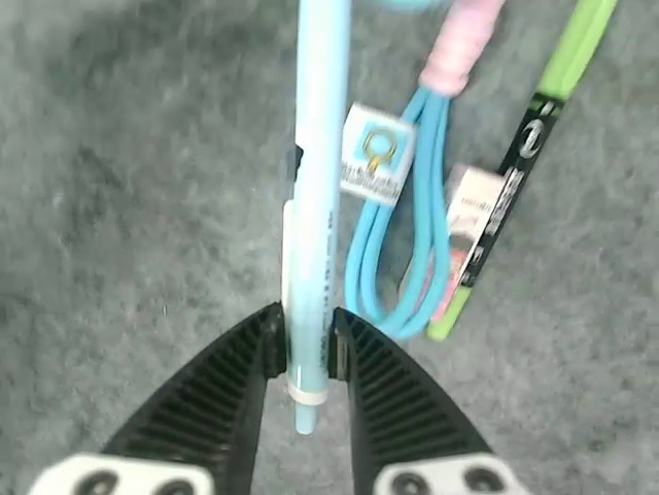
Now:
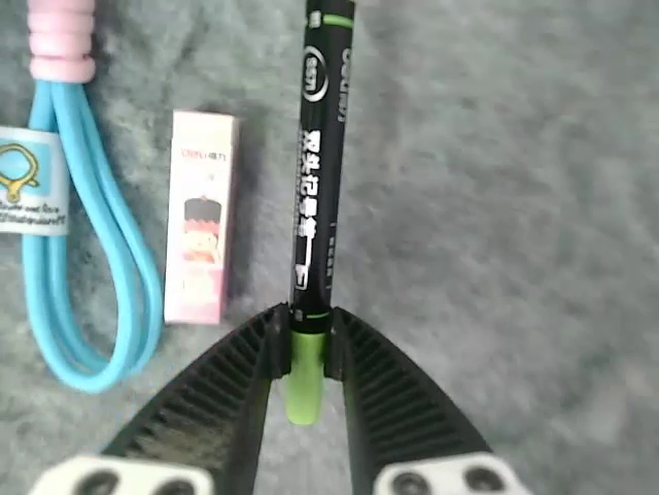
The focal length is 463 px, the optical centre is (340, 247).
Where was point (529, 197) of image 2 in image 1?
[642, 299]
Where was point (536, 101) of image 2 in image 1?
out of view
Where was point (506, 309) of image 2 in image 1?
[585, 365]
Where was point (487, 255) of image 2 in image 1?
[594, 325]
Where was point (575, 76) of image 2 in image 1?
out of view
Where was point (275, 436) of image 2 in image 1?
hidden
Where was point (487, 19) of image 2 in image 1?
out of view
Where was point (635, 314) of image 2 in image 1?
out of view
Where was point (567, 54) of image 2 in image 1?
out of view
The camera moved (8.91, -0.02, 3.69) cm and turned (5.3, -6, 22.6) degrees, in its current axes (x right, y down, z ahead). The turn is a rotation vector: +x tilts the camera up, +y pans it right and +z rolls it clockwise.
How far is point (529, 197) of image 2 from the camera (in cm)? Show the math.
In image 1: (642, 299)
Lens distortion: small
Corrected for the turn = (642, 299) rotated by (-5.3, 6, -22.6) degrees = (722, 207)
Parallax in x = 722 - 529 = 193 px
Pixels from centre = 722 - 340 = 382 px
Depth = (focal length * move right - pixels from centre * move ahead) / parallax = (463 * 8.91 - 382 * 3.69) / 193 = (4125.33 - 1409.58) / 193 = 2715.75 / 193 = 14.1 cm
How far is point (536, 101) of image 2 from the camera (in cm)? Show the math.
In image 1: out of view, so can't triangulate
Depth: about 13.7 cm
